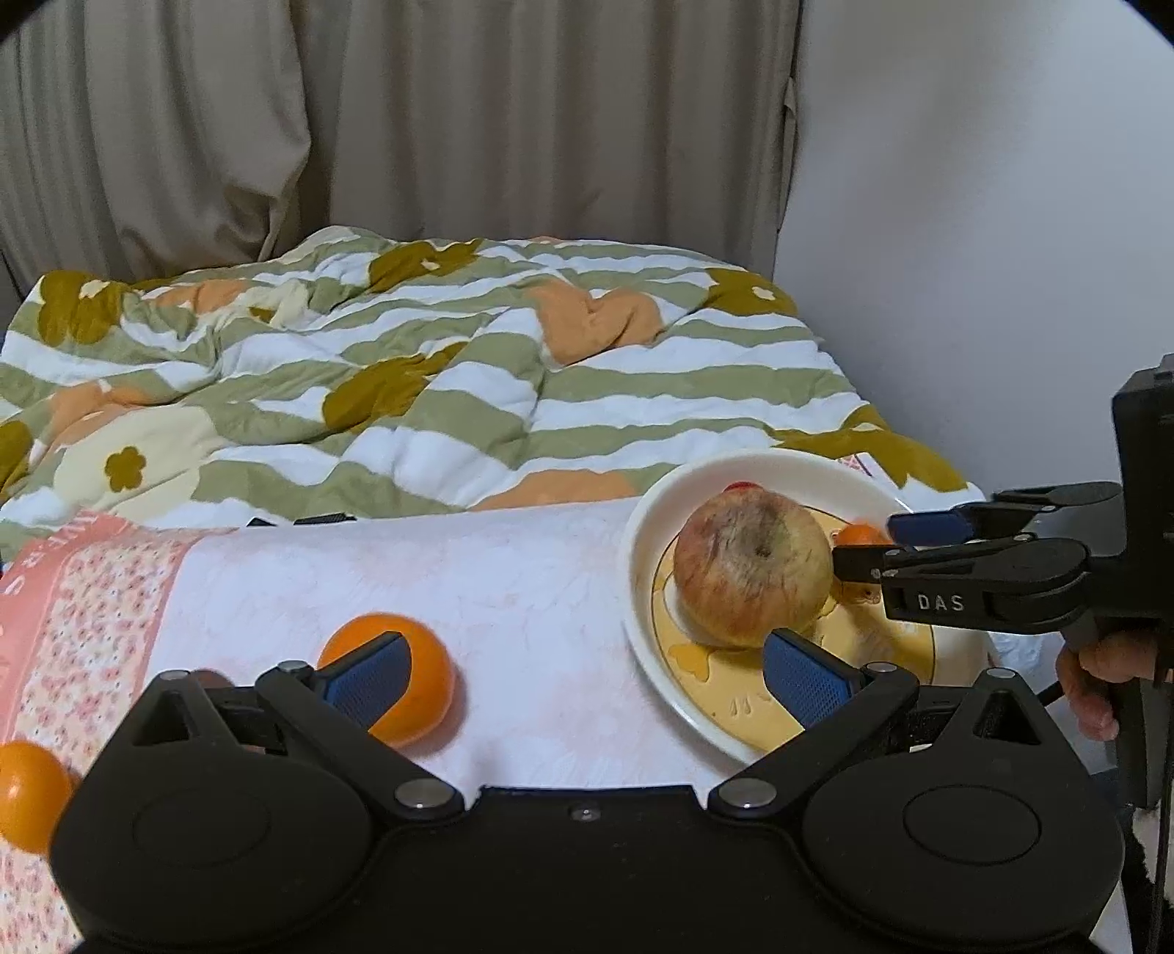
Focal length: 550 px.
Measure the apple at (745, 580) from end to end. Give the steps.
True span ≈ 7.0 cm
Edge pixels: (717, 638), (787, 497)
Apparent span = √((787 - 717)² + (638 - 497)²) = 157 px
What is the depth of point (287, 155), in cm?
84.7
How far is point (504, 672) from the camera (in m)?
0.244
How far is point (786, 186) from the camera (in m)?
1.073
